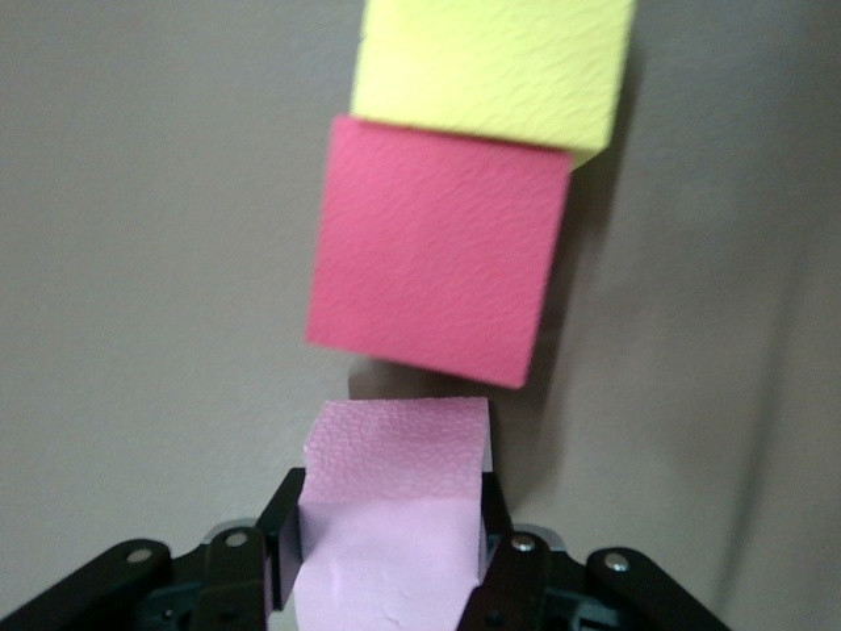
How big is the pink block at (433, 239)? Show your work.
Physical span ~ 5.7 cm
Edges: (410, 363), (454, 136)
Span in the image = sqrt((454 - 410)**2 + (363 - 136)**2) = 231 px
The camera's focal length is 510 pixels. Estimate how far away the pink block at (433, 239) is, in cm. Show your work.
Depth = focal length * physical span / span in the image = 510 * 5.7 / 231 = 12.6 cm
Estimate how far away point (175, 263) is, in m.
0.196
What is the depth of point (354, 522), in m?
0.137
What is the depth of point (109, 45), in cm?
18.3
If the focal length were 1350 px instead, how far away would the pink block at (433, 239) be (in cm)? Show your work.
Depth = focal length * physical span / span in the image = 1350 * 5.7 / 231 = 33.3 cm
